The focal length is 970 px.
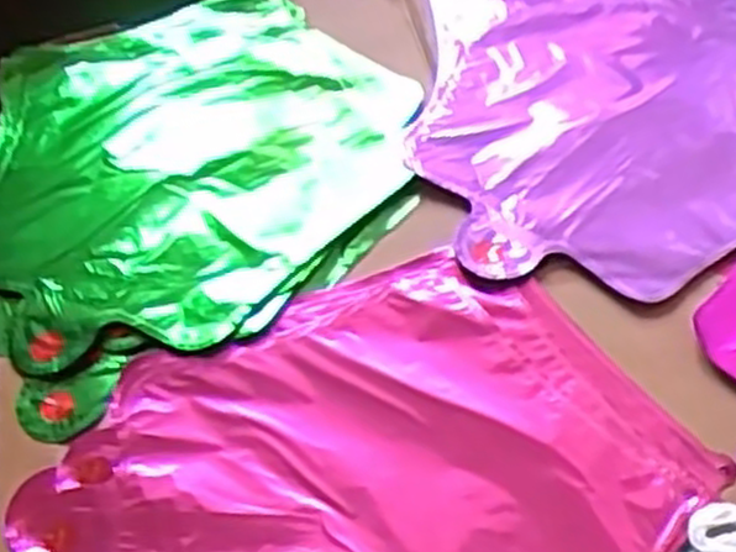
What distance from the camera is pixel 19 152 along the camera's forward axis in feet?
1.87

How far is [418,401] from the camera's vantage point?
44.1 centimetres

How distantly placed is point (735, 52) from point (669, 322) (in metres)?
0.21

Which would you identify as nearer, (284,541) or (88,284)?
(284,541)

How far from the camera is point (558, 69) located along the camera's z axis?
22.52 inches

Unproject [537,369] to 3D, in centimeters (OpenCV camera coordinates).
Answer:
(7.8, 4.3, 44.4)

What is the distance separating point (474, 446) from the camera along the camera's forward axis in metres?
0.42

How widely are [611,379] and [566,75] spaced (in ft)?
0.67

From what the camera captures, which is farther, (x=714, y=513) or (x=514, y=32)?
(x=514, y=32)

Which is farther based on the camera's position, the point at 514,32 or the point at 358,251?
the point at 514,32

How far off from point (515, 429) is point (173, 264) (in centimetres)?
19.4

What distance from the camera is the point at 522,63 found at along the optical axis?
576 millimetres

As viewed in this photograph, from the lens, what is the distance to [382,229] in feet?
1.68

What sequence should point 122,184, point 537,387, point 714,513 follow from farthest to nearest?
point 122,184
point 537,387
point 714,513

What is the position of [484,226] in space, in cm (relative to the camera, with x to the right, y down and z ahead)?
(5.9, -2.5, 49.5)

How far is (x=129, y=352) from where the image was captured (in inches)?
18.61

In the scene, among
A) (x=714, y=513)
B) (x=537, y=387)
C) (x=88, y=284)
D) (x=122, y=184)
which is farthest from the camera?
(x=122, y=184)

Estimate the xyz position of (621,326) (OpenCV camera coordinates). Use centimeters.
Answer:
(12.2, 2.4, 46.5)

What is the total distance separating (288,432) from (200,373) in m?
0.06

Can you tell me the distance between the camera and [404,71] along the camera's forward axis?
577 millimetres

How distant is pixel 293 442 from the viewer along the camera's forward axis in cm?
43.4

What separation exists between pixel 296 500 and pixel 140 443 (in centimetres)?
8.0

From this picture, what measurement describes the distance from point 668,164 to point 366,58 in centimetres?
18.9
